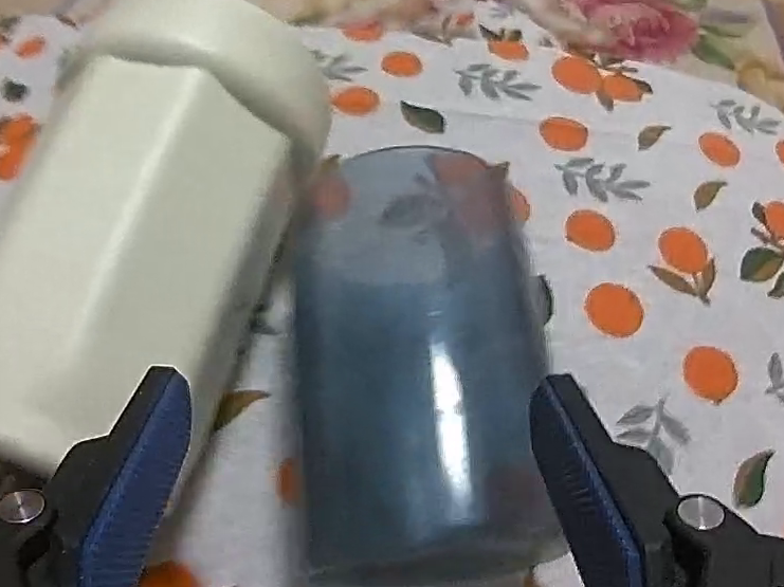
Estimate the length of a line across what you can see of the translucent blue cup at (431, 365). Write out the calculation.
Real span: about 5.6 cm
Edges: (296, 377), (544, 356)
Span in pixels = sqrt((544 - 296)^2 + (377 - 356)^2) = 249 px
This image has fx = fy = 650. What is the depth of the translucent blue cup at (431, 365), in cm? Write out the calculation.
Distance = focal length * real span / span in pixels = 650 * 5.6 / 249 = 14.6 cm
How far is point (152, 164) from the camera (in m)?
0.148
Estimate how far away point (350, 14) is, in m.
0.815
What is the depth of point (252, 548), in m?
0.158
